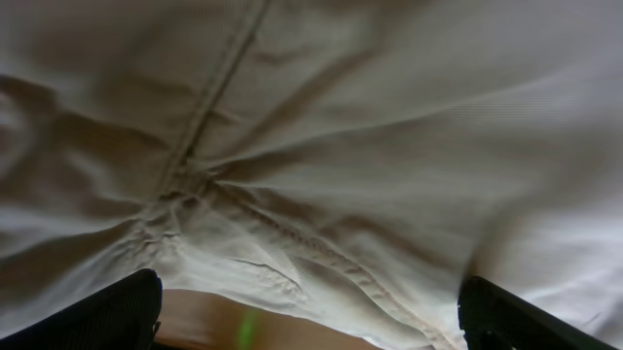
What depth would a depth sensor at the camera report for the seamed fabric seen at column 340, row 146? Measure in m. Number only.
0.095
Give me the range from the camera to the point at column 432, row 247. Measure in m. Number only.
0.111
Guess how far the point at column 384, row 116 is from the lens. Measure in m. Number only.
0.088
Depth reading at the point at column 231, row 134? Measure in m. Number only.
0.099
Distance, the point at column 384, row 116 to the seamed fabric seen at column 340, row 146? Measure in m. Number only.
0.015
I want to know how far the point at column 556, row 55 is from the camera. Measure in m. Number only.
0.072
